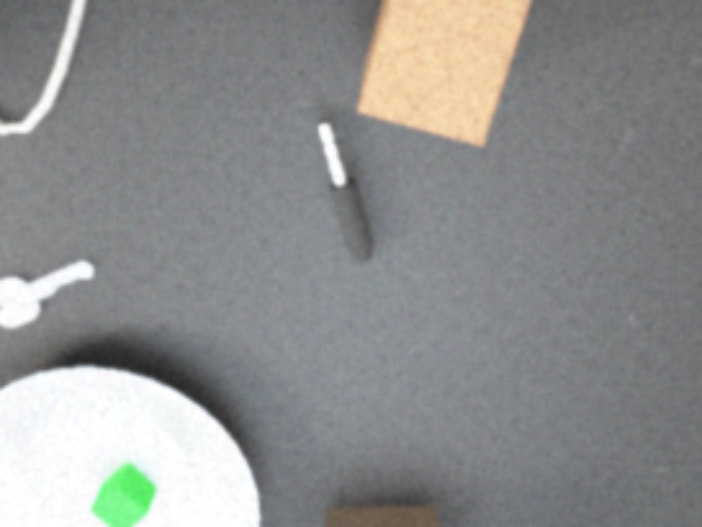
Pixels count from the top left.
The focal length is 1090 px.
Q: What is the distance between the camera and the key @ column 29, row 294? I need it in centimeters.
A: The depth is 52.1 cm.
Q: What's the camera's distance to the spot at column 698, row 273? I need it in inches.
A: It's about 19.7 in away.
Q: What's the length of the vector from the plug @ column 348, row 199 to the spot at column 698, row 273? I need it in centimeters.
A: Somewhere around 16.4 cm.
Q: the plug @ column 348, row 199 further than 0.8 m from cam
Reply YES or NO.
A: NO
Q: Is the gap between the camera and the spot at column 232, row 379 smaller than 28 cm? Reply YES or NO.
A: NO
